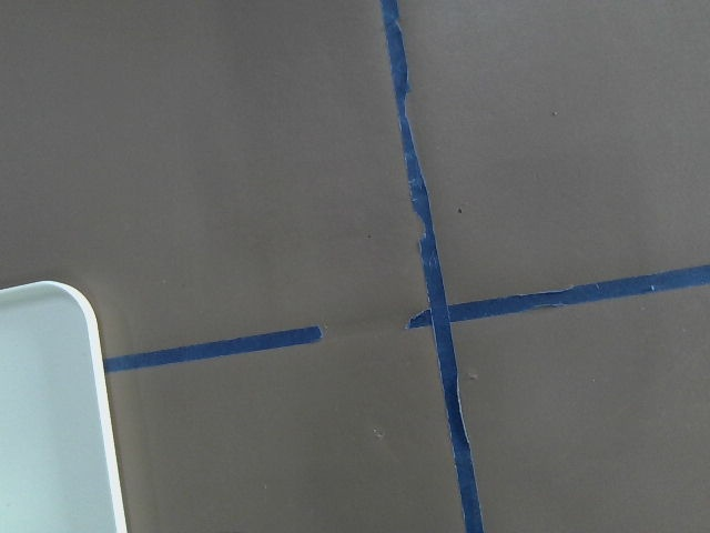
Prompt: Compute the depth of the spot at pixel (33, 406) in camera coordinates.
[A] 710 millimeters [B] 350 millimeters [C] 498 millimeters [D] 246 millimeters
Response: [B]

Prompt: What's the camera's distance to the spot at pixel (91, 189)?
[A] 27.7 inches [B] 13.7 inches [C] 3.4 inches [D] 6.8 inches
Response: [B]

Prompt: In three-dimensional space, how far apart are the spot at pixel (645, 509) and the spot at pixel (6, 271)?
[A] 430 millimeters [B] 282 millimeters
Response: [A]

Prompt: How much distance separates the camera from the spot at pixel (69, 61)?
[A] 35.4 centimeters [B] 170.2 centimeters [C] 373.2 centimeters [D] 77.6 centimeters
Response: [A]

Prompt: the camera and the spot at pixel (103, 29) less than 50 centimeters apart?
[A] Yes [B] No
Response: [A]

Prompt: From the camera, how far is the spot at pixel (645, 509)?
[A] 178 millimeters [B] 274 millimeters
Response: [B]

